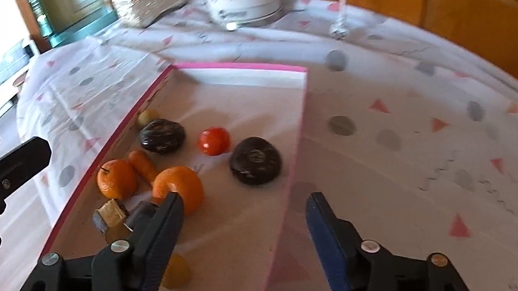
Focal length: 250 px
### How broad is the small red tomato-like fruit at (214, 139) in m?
0.030

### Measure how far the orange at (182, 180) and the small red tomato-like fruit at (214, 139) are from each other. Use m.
0.057

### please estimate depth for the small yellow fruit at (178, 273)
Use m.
0.152

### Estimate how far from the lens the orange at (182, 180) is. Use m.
0.187

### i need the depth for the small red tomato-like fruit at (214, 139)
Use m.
0.231

